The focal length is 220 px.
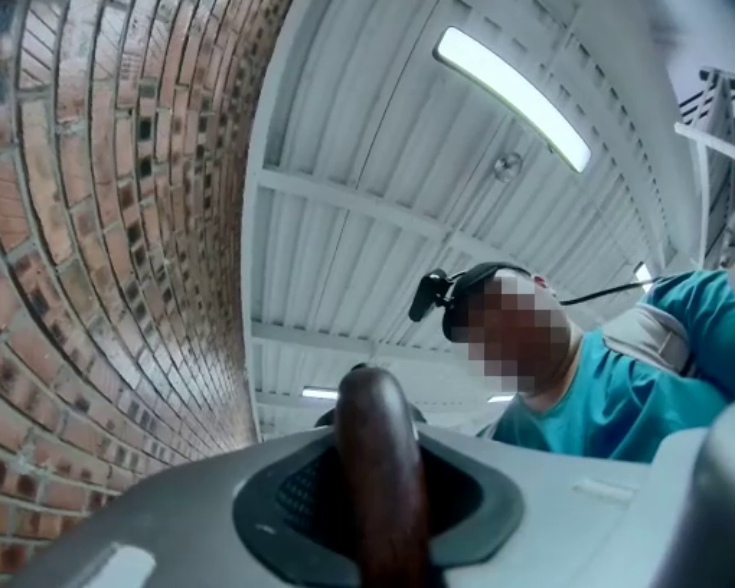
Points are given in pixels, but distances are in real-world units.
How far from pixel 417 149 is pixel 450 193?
422mm

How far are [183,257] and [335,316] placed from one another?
5.569 ft

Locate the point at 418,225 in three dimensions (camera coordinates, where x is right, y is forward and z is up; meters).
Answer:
(0.369, 1.549, 0.501)

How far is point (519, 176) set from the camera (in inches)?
58.57

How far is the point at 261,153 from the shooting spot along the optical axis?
1.028 meters

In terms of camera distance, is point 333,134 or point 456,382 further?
point 456,382

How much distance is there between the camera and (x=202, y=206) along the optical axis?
1.961ft

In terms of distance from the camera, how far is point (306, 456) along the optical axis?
0.227 ft

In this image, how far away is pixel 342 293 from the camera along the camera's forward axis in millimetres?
2024

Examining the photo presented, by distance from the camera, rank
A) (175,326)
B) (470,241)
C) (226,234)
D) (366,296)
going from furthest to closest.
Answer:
(366,296)
(470,241)
(226,234)
(175,326)

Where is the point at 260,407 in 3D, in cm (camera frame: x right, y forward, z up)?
(-191.4, 329.6, -197.5)

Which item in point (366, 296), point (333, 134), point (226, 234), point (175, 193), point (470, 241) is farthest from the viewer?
point (366, 296)

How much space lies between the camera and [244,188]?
94.4 centimetres

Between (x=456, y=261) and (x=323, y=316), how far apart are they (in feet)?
4.552

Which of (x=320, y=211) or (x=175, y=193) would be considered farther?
(x=320, y=211)

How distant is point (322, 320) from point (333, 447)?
219.6 cm

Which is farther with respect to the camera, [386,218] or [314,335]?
[314,335]

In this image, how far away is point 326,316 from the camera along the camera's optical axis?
2.184 meters

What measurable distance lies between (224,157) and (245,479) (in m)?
0.935

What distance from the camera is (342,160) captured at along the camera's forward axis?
1339mm

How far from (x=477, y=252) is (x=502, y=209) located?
17.06 inches

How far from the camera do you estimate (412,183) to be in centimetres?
148.8

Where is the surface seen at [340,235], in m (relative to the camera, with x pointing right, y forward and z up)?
(-0.204, 1.669, 0.454)
